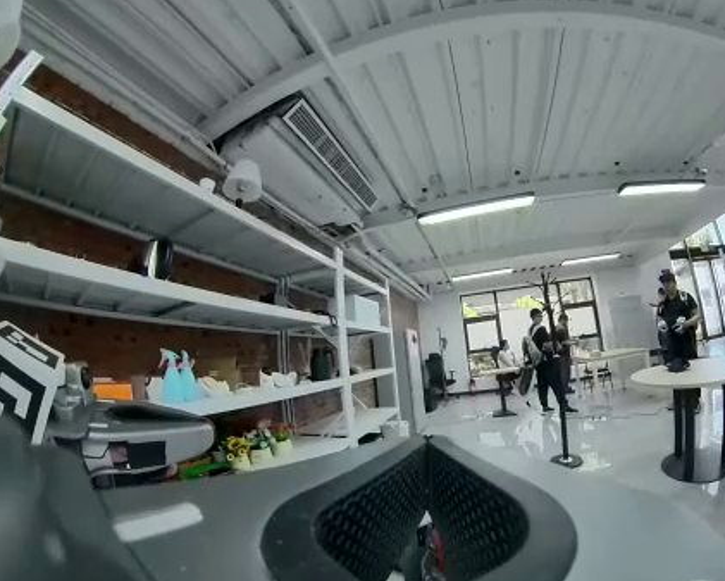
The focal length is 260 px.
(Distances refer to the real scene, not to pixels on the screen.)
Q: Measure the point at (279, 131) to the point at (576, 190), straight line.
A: 9.2 ft
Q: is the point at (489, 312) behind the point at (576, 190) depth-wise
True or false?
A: true
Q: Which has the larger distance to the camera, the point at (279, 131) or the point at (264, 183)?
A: the point at (264, 183)
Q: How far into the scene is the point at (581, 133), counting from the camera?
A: 5.3 ft
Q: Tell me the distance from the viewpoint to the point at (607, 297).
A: 13.2 ft
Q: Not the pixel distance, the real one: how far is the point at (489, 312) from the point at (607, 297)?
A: 8.8 ft
